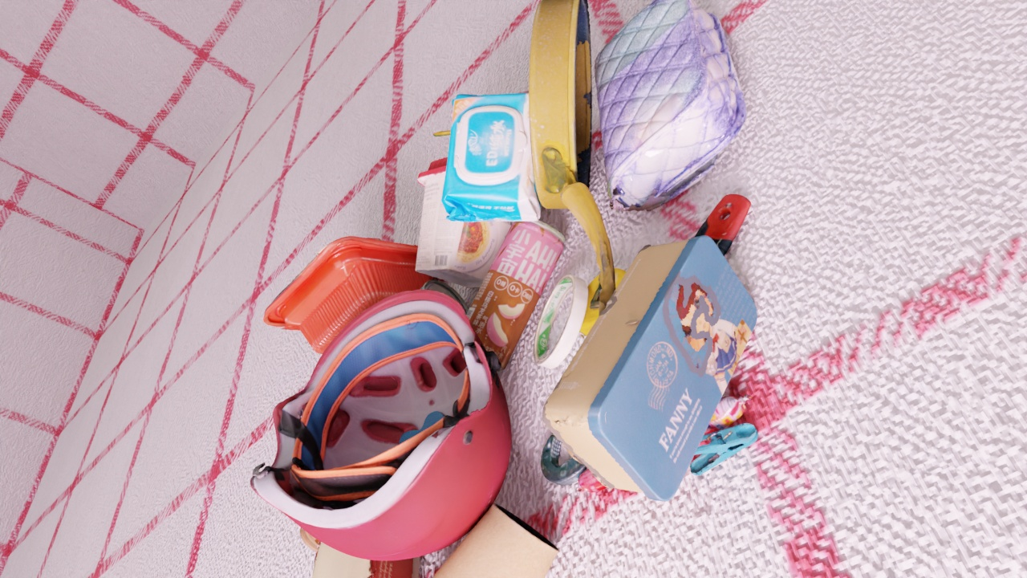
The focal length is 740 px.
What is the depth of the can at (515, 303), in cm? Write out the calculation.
Opposite edges: (545, 223), (484, 347)
Physical span: about 13.6 cm
Span in pixels = sqrt((545 - 484)^2 + (347 - 223)^2) = 138 px
Depth = focal length * physical span / span in pixels = 740 * 13.6 / 138 = 72.9 cm
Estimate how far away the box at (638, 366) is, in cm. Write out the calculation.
Opposite edges: (725, 256), (594, 473)
Physical span: about 16.7 cm
Span in pixels = sqrt((725 - 594)^2 + (473 - 256)^2) = 253 px
Depth = focal length * physical span / span in pixels = 740 * 16.7 / 253 = 48.8 cm
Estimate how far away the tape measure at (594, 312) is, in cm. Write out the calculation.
Opposite edges: (619, 268), (580, 332)
Physical span: about 6.4 cm
Span in pixels = sqrt((619 - 580)^2 + (332 - 268)^2) = 75 px
Depth = focal length * physical span / span in pixels = 740 * 6.4 / 75 = 63.1 cm
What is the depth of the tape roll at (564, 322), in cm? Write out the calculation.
Opposite edges: (575, 276), (545, 368)
Physical span: about 8.6 cm
Span in pixels = sqrt((575 - 545)^2 + (368 - 276)^2) = 97 px
Depth = focal length * physical span / span in pixels = 740 * 8.6 / 97 = 65.6 cm
